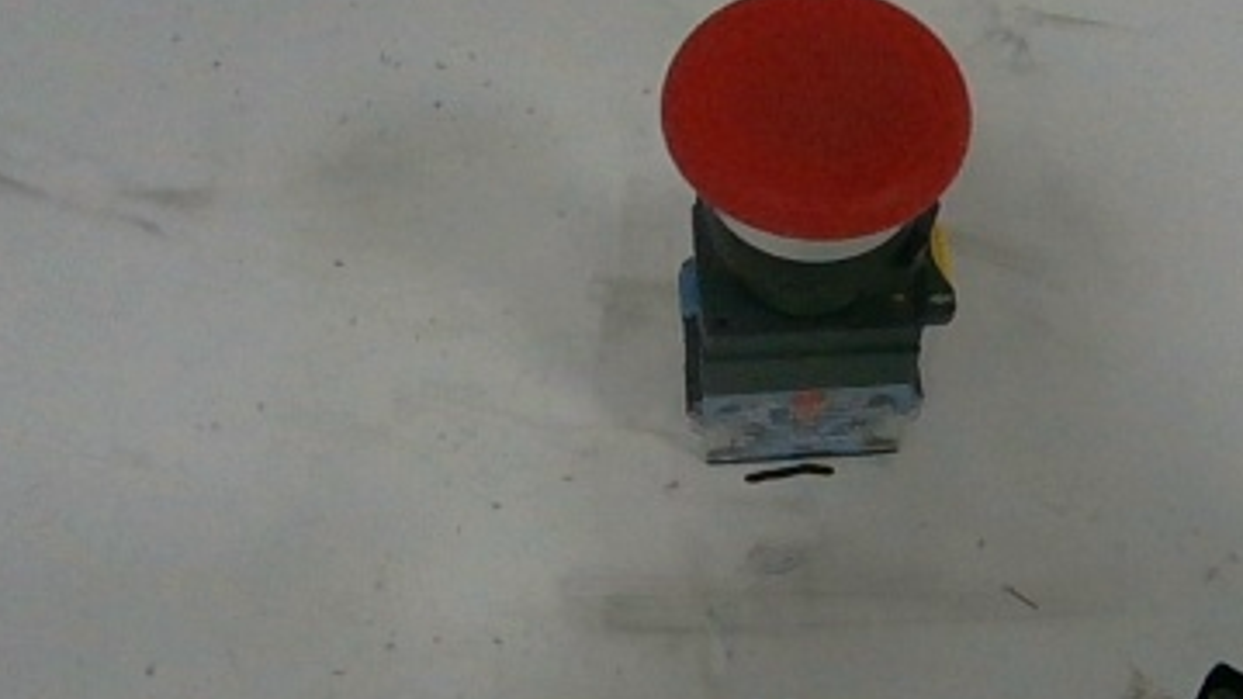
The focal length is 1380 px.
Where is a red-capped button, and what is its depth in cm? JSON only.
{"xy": [815, 112], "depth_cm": 17.0}
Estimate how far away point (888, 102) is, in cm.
17.2
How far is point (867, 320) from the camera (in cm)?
19.7
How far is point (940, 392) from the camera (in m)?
0.238
